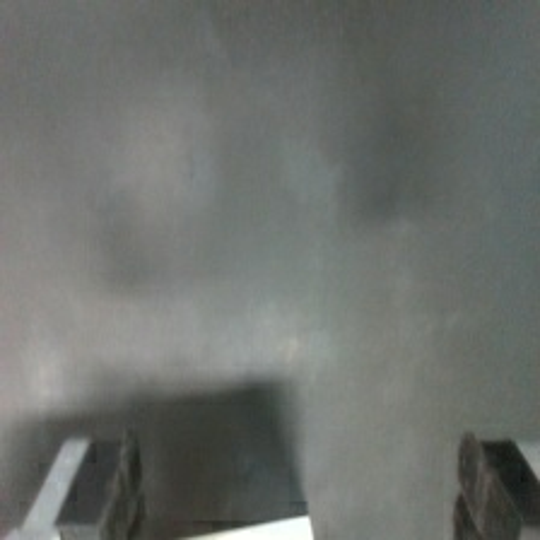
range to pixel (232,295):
10.4 cm
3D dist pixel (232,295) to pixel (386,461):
6.1 cm
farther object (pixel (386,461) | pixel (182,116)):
pixel (386,461)
